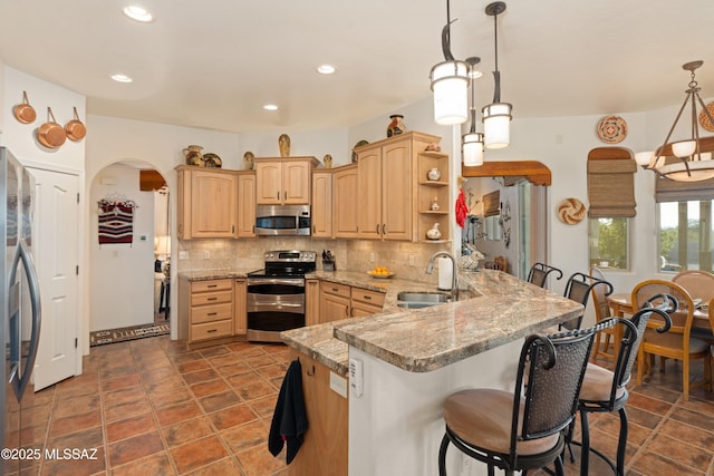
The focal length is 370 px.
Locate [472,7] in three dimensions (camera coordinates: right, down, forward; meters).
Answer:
(0.72, -1.44, 2.29)

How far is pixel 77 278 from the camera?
149 inches

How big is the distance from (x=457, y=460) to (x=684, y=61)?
365cm

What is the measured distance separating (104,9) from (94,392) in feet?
10.3

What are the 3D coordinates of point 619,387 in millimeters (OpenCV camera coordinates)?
(1178, 670, 1653)

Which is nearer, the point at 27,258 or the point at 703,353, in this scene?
the point at 27,258

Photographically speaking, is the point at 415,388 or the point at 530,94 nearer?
the point at 415,388

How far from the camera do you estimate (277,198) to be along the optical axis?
4953 millimetres

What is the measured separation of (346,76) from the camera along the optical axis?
3363 millimetres

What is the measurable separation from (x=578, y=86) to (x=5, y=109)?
5.25m

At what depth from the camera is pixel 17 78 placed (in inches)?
128

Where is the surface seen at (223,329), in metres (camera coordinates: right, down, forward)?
(-1.69, 1.16, 4.68)

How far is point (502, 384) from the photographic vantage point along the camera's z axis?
1.85 meters

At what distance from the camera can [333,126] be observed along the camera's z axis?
5098 millimetres

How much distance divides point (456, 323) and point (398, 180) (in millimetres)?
2510

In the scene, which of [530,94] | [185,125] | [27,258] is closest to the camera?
[27,258]

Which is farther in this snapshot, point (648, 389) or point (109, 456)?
point (648, 389)

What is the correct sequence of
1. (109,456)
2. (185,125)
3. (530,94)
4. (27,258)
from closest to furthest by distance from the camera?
(27,258) < (109,456) < (530,94) < (185,125)

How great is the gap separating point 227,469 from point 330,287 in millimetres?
2407

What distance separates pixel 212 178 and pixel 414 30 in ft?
10.9

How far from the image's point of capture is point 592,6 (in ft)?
7.55

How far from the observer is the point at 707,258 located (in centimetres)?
414

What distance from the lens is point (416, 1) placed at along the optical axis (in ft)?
7.35
